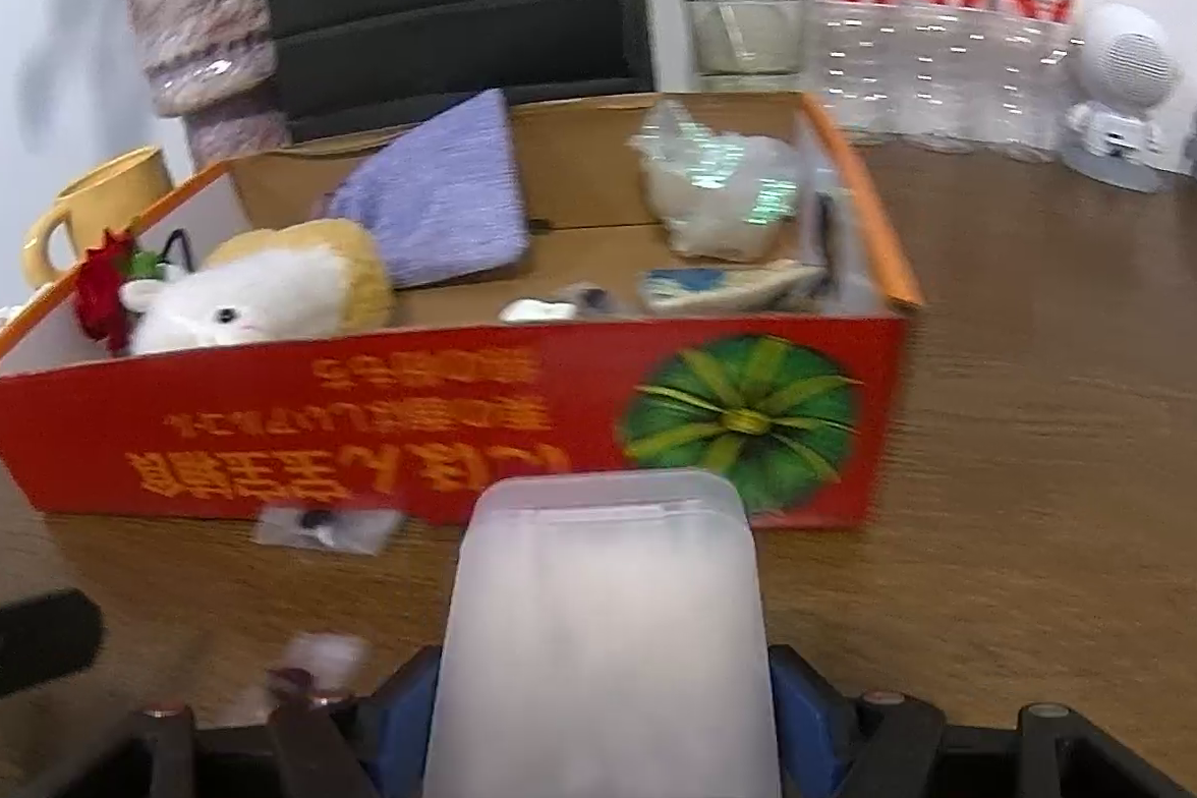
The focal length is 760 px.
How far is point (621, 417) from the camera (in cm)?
18.8
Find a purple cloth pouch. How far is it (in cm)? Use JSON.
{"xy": [439, 196], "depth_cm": 33.8}
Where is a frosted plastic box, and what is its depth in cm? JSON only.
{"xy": [603, 729], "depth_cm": 10.6}
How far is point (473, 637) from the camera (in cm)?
11.9
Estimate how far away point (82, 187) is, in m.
0.473
